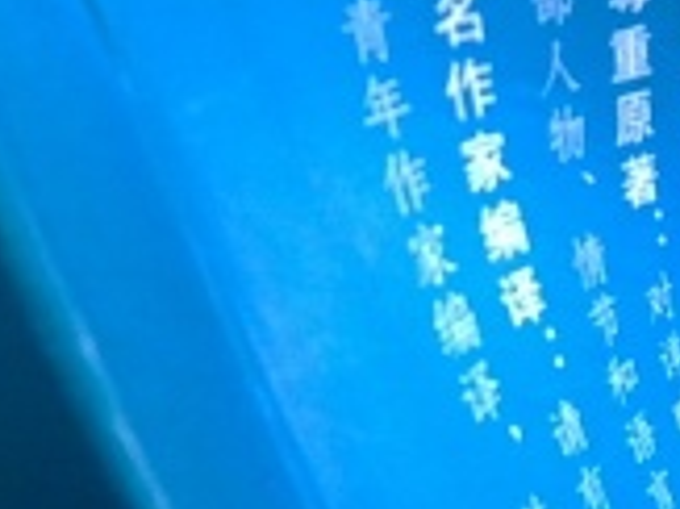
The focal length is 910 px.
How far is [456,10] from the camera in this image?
4.6 centimetres

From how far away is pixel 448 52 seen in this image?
0.05m

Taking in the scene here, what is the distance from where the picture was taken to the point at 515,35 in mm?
49

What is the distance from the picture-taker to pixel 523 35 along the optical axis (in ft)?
0.16

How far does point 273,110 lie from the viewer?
1.67 inches
